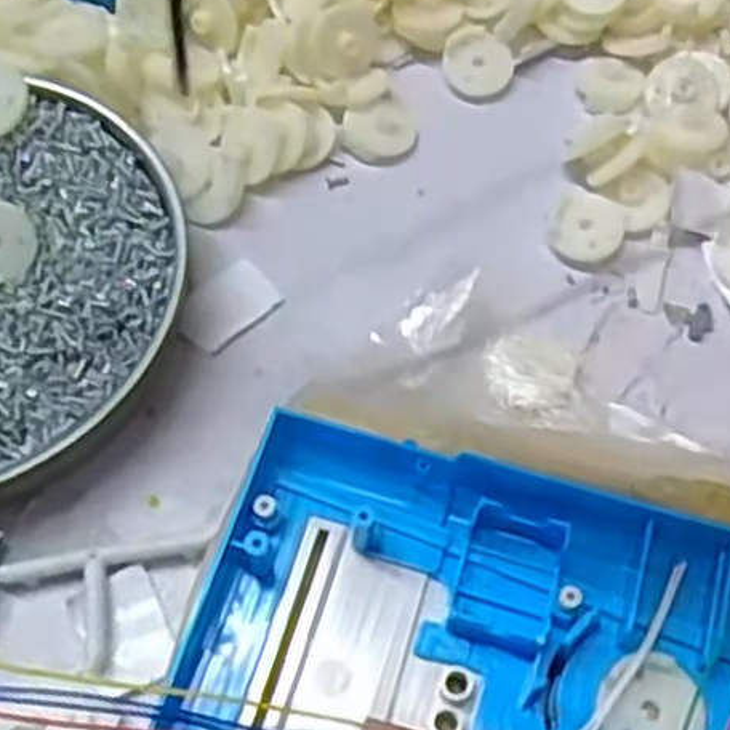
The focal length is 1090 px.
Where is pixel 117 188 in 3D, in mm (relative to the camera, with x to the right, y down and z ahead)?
(-71, -51, 322)

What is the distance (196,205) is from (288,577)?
0.134m

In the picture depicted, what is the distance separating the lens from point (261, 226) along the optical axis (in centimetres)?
33.6

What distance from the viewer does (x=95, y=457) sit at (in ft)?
0.995

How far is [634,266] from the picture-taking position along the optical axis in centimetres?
32.2

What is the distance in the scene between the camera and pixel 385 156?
13.52 inches

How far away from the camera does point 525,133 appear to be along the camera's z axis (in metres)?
0.349

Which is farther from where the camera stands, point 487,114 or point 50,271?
point 487,114

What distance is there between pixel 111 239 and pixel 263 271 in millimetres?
44

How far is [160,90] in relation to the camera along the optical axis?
342 mm

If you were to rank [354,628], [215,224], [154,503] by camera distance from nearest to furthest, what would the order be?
[354,628]
[154,503]
[215,224]

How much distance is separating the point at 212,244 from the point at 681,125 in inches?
5.85

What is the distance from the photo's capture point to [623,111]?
34.9cm

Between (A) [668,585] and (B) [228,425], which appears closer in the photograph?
(A) [668,585]

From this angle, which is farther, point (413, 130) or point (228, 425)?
point (413, 130)

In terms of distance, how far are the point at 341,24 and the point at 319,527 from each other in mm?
174

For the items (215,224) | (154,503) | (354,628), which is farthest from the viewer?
(215,224)

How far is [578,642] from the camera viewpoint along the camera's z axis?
23.9cm

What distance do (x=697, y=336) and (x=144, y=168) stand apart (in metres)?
0.168

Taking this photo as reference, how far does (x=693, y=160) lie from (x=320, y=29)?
0.124 metres

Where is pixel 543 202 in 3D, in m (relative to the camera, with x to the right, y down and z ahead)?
(0.056, -0.051, 0.337)

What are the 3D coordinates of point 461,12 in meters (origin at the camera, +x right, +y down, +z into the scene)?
(0.032, -0.118, 0.360)

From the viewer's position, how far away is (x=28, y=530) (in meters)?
0.290
